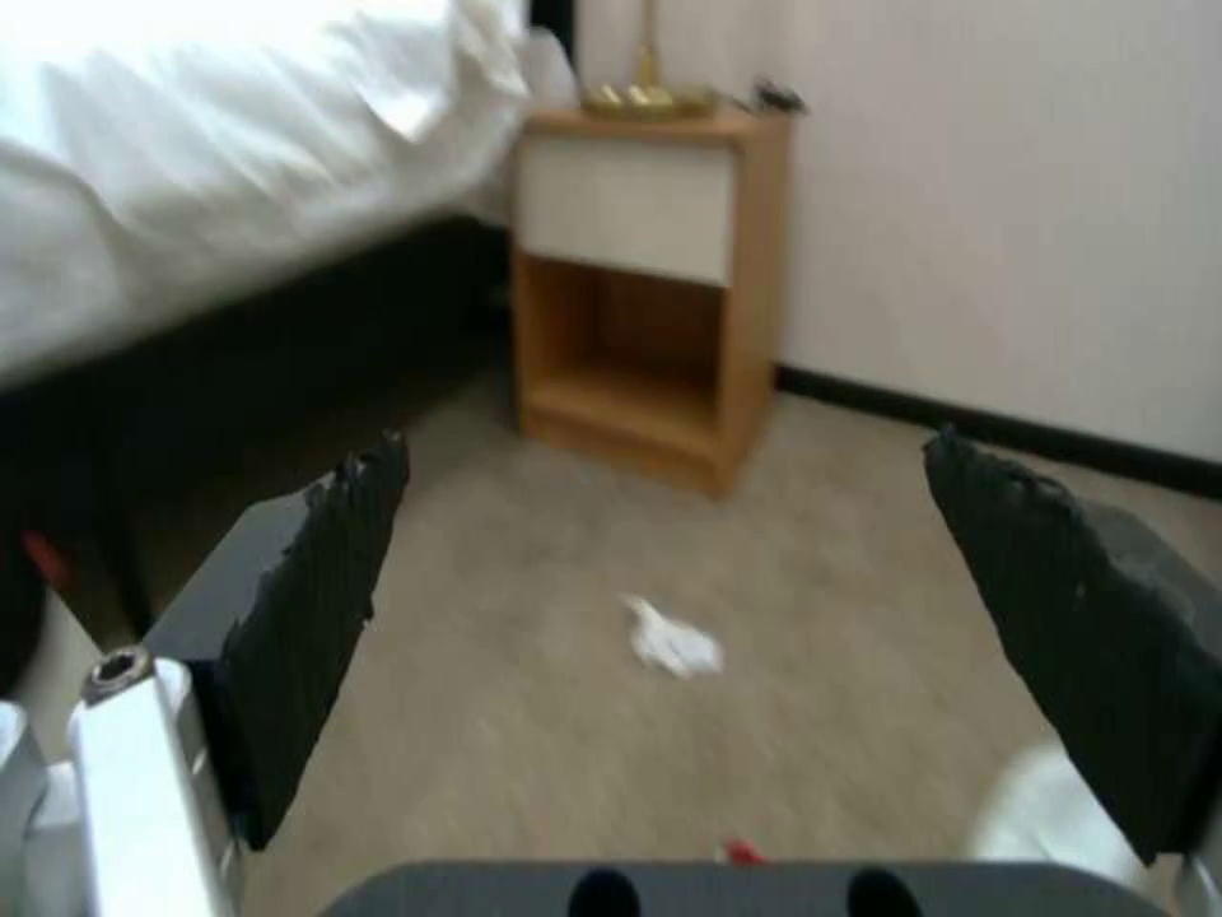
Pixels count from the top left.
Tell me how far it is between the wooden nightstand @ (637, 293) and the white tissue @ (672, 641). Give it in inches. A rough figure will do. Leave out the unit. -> 27
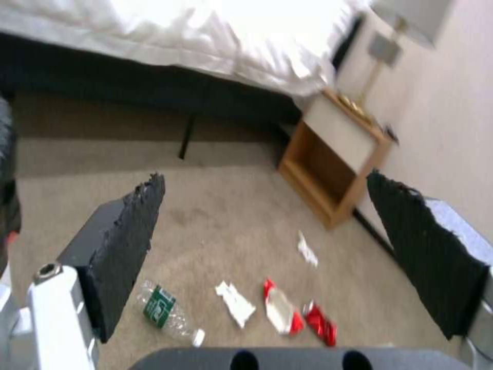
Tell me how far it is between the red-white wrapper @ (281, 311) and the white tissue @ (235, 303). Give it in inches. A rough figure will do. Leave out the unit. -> 6
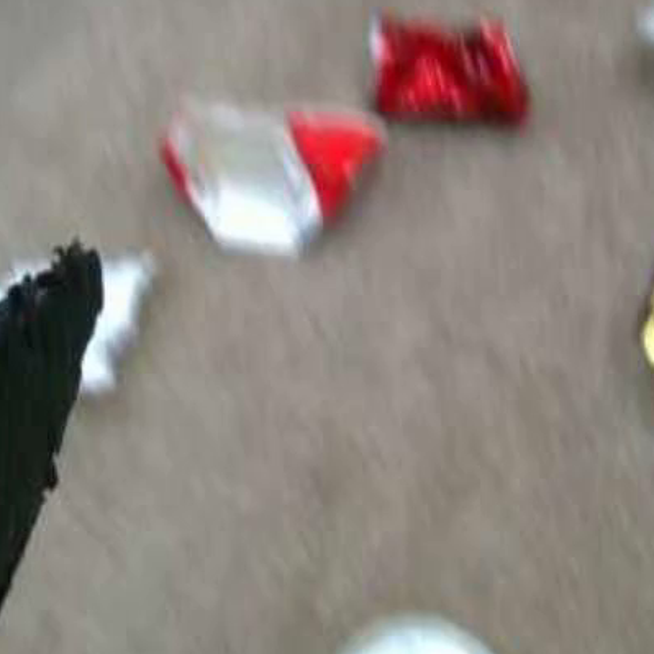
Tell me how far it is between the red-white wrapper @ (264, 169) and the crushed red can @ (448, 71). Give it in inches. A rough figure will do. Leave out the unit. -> 6
